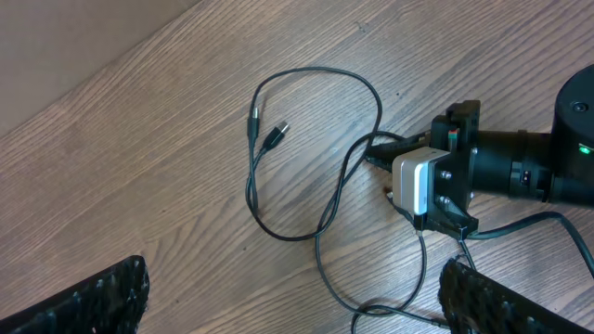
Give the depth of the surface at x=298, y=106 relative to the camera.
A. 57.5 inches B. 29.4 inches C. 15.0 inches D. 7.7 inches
C
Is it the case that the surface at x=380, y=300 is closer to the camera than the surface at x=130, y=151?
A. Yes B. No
A
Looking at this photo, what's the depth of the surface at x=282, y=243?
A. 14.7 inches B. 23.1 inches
A
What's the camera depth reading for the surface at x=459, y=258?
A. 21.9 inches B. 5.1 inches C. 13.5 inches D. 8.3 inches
C
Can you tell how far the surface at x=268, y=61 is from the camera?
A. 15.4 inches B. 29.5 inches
A
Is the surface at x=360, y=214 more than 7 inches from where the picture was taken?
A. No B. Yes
B
